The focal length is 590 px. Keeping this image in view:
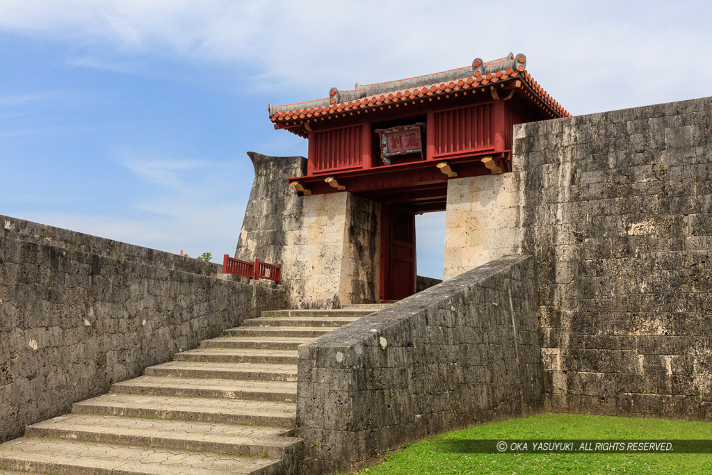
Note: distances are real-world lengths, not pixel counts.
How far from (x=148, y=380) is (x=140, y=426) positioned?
1.65m

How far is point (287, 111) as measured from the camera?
1231 centimetres

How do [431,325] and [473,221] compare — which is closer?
[431,325]

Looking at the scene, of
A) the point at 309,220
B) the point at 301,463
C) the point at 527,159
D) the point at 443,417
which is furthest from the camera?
the point at 309,220

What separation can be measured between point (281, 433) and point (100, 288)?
374 cm

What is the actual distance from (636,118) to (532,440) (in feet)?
19.8

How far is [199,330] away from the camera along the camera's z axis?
9758 mm

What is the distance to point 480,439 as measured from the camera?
639 centimetres

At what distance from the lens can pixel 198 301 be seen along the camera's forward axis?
32.0 feet

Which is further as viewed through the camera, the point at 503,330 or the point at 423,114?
the point at 423,114

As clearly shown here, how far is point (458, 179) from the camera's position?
36.6 feet

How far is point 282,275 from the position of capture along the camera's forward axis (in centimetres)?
1255

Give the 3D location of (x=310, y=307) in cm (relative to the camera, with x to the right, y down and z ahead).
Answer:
(-92, 140, 1196)

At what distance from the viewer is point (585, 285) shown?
9750 millimetres

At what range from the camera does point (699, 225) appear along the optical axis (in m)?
9.06

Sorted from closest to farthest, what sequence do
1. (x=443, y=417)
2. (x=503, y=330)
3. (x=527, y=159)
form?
(x=443, y=417)
(x=503, y=330)
(x=527, y=159)

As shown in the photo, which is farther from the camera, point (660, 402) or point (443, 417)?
point (660, 402)

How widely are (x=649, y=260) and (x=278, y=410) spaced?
633 centimetres

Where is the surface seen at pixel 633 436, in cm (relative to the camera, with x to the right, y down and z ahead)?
(320, 229, 684)

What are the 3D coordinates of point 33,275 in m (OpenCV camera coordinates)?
(-3.90, 0.45, 7.17)

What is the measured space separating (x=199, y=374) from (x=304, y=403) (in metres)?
2.99

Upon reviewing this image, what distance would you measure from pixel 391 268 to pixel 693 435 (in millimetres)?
6904

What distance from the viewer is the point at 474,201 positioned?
10906 mm
